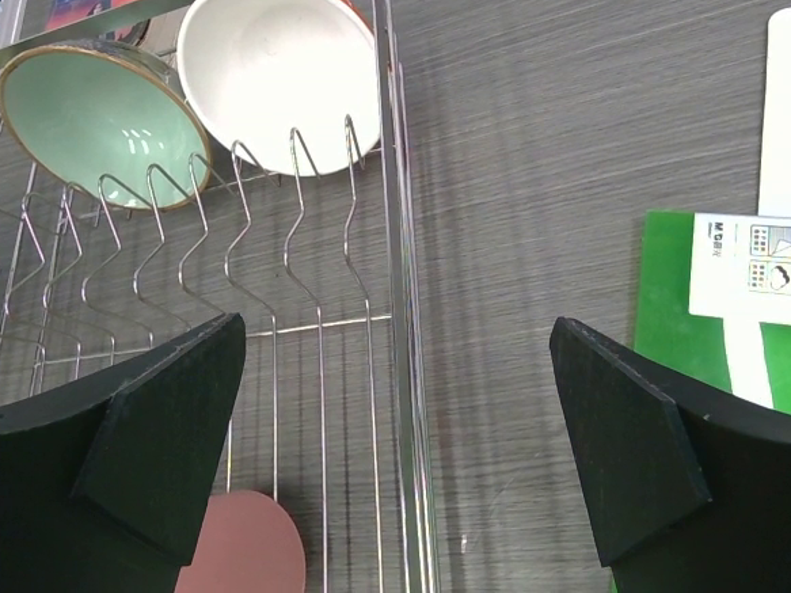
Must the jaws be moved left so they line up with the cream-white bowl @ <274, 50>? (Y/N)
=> Y
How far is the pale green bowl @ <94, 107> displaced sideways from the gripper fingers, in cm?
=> 18.9 left
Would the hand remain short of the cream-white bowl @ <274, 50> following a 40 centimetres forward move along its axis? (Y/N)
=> N
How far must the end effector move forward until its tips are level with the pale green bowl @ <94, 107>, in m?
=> 0.200
